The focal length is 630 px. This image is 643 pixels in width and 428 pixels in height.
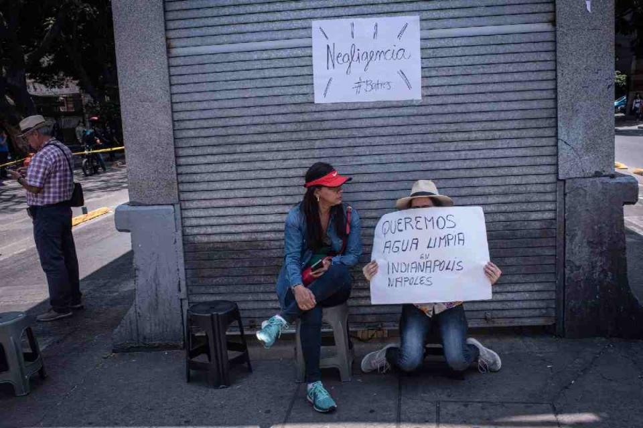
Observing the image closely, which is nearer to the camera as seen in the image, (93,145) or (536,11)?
(536,11)

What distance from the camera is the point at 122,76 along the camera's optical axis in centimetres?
502

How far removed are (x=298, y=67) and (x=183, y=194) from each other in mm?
1392

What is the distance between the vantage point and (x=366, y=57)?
4.92 m

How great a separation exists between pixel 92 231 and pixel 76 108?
161ft

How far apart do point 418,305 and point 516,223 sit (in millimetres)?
1177

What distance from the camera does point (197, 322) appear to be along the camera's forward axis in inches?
179

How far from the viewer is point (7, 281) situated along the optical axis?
27.6 feet

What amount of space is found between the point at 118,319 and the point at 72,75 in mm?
35980

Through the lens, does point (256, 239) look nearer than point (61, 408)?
No

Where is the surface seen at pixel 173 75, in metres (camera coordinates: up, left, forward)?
(1.11, 1.18, 5.07)

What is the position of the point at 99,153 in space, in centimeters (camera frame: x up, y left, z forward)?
(221, 811, 2317)

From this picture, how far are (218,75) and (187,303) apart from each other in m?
1.88

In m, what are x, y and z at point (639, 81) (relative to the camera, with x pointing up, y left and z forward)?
(9.16, -22.00, 43.94)

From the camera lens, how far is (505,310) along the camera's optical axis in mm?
5090

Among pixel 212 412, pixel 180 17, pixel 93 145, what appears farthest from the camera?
pixel 93 145

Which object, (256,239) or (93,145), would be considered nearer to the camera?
(256,239)

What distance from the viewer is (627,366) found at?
4.52 meters

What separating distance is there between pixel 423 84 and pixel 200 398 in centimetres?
286

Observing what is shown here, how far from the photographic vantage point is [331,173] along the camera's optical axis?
4.35 metres

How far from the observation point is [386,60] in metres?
4.90

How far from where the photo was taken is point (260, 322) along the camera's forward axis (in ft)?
17.2

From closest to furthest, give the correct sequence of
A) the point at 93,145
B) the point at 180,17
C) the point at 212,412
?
the point at 212,412 < the point at 180,17 < the point at 93,145
